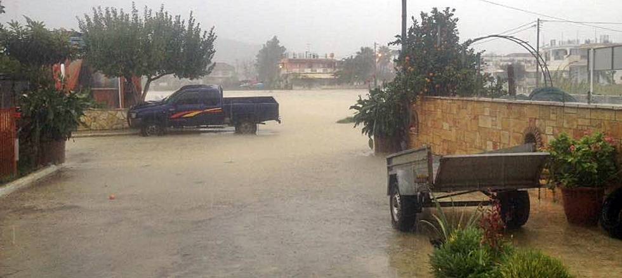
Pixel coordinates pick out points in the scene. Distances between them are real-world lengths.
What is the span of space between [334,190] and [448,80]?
6190mm

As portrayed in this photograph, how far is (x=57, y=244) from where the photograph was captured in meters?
8.44

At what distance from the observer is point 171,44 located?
31.9 meters

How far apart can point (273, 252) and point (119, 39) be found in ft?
81.6

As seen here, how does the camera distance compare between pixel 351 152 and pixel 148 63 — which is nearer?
pixel 351 152

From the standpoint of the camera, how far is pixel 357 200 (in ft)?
38.2

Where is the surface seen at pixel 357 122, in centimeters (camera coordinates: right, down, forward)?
(134, -47, 1980)

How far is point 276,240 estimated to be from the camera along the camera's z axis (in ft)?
27.7

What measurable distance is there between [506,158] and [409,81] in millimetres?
10189

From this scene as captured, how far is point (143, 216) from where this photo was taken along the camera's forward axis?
409 inches

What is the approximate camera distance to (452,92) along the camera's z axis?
58.0 ft

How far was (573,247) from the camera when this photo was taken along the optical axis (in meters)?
7.73

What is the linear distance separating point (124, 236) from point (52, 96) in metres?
8.60

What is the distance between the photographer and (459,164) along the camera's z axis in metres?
8.00

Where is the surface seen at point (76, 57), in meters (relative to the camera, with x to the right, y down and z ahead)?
(-6.72, -2.34, 19.47)

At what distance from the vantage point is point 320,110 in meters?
47.6

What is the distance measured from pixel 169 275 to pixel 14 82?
33.8 ft

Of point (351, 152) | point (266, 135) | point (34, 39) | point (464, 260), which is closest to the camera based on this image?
point (464, 260)

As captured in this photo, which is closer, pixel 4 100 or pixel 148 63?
pixel 4 100

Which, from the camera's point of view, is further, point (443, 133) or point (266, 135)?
point (266, 135)

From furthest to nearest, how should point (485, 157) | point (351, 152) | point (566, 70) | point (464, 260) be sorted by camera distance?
point (566, 70) > point (351, 152) > point (485, 157) > point (464, 260)

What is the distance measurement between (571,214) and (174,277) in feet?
17.0

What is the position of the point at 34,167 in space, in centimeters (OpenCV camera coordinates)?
(-648, 68, 1595)
